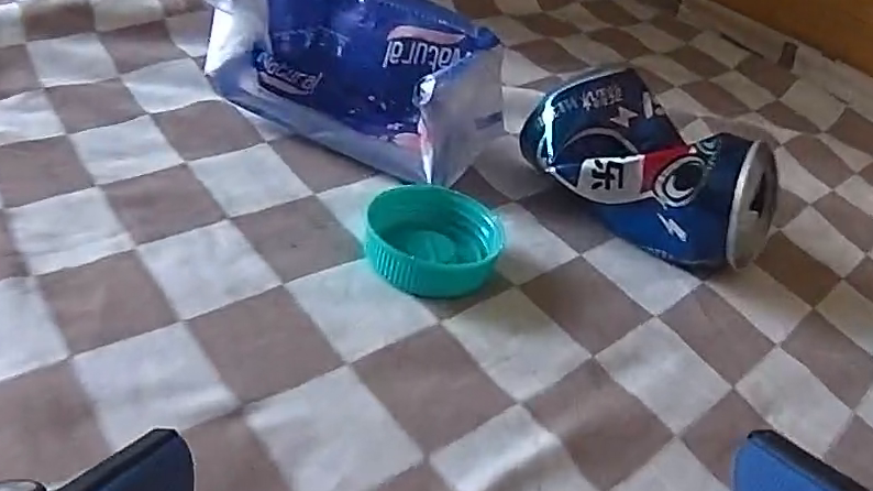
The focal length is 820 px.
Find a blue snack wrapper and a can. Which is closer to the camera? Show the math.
Blue snack wrapper: at (369, 72), depth ~ 34.7 cm
Can: at (699, 205), depth ~ 30.2 cm
Compare the depths: 30.2 < 34.7
Closer: can
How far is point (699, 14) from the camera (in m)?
0.593
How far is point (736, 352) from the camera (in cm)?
28.8
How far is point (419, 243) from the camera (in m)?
0.293
